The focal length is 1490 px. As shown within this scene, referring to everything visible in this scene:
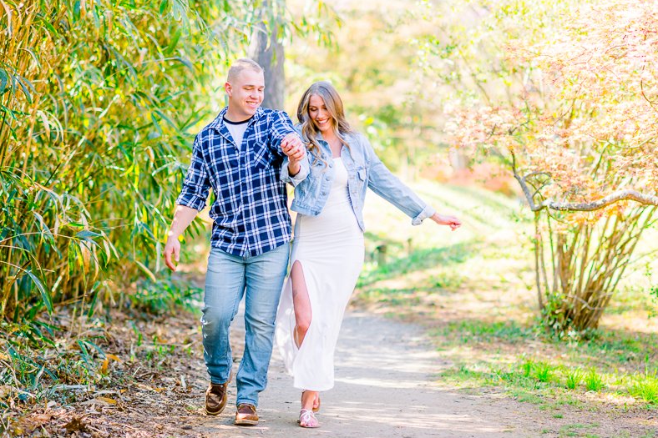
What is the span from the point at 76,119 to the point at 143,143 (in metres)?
0.49

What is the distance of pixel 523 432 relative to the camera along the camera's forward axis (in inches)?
292

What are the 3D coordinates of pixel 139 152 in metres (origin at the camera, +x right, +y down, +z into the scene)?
(-1.28, -0.45, 10.09)

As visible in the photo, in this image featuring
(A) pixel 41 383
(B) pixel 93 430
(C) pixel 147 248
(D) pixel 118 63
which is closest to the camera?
(B) pixel 93 430

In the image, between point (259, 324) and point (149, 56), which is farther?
point (149, 56)

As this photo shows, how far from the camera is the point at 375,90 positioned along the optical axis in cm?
3972

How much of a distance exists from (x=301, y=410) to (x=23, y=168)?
6.42 ft

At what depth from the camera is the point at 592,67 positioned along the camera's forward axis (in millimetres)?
7889

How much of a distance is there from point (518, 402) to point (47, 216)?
3.45 meters

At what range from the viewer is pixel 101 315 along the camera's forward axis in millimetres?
12073

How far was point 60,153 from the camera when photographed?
377 inches

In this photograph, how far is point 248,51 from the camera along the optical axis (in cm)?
1492

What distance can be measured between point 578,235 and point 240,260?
5.18 m

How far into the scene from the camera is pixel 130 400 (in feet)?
26.3

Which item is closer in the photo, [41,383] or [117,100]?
[41,383]

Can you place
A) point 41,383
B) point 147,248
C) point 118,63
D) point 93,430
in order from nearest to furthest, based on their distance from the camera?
point 93,430
point 41,383
point 118,63
point 147,248

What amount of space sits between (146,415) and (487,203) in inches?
1071

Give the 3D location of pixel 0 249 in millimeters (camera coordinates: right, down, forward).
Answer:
(-1809, 166, 8197)

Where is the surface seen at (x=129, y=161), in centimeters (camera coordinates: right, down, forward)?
(-134, -39, 999)

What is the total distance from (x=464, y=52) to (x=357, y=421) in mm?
5596

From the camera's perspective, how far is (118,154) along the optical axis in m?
10.9

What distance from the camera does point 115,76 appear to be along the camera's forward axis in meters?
10.0
